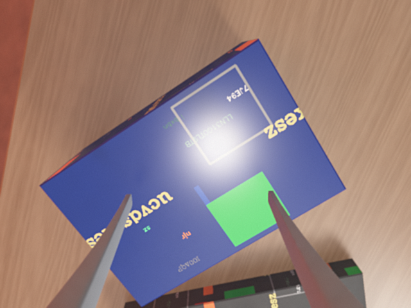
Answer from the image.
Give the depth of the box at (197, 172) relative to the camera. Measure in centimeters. 17.7 centimeters.
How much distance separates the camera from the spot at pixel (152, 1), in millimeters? 220 millimeters.
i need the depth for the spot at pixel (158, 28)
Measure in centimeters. 22.5 centimeters.
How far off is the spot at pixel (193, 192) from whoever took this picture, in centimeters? 18.0 centimeters.
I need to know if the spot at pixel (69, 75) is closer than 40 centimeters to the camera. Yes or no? Yes.
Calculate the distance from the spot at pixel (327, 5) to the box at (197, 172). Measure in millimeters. 137 millimeters.
